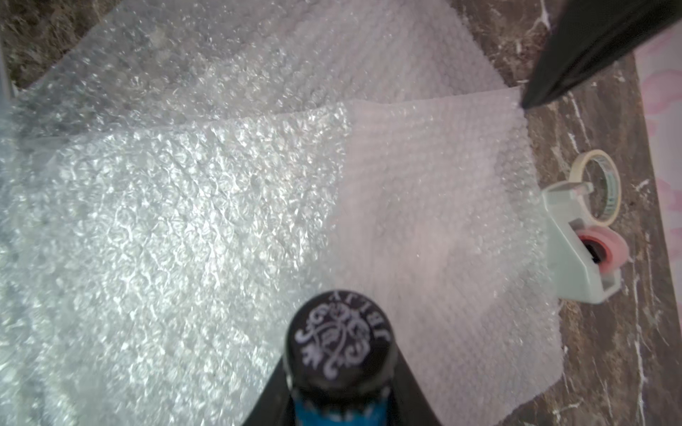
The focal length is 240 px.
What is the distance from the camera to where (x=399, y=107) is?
0.223m

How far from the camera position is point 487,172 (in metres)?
0.255

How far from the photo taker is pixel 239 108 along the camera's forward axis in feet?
0.588

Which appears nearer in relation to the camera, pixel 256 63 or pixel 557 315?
pixel 256 63

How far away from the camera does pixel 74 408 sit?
0.467ft

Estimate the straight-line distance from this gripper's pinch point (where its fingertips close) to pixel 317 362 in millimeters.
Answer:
48

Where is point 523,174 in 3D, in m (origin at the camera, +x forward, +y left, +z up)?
(0.273, -0.212, 0.042)

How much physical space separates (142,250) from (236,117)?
10.6 cm

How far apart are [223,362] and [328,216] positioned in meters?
0.124

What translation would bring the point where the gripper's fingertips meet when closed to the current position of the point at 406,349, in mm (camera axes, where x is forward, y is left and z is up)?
(120, -61, -64)

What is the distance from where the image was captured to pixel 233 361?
17.0 centimetres

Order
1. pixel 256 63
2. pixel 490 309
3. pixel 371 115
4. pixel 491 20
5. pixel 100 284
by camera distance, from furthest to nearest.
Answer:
pixel 491 20
pixel 490 309
pixel 371 115
pixel 256 63
pixel 100 284

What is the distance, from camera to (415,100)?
0.751ft

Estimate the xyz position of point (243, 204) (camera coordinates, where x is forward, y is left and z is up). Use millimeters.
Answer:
(177, 71, 6)

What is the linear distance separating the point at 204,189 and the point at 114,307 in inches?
3.43

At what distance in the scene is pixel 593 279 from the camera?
0.229 meters

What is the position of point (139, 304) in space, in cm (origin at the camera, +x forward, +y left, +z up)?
(15.4, 12.9, -5.5)

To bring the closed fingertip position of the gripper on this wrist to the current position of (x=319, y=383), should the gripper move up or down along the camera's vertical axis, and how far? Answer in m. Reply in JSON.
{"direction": "up", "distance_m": 0.018}

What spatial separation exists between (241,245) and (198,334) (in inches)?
2.46

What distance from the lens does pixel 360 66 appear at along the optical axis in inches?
8.35

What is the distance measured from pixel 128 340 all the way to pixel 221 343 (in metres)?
0.055

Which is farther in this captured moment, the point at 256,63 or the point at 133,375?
the point at 256,63

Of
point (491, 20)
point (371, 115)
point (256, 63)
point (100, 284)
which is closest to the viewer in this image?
point (100, 284)

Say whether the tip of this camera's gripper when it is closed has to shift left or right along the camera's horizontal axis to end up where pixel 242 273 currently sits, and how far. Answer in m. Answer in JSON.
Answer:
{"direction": "left", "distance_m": 0.071}

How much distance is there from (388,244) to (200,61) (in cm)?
19.7

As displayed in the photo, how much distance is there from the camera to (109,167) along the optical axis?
15.2cm

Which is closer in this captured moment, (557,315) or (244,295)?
(244,295)
